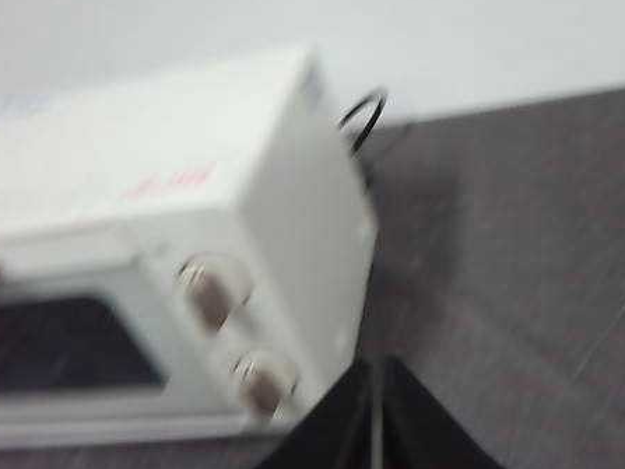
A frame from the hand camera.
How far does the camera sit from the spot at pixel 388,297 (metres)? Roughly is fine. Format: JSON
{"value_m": 0.51}
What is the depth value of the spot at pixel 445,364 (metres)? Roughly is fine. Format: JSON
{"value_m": 0.44}
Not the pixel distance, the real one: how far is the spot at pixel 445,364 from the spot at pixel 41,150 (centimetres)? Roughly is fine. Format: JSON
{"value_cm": 30}
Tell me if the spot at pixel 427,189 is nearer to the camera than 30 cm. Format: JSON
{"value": false}
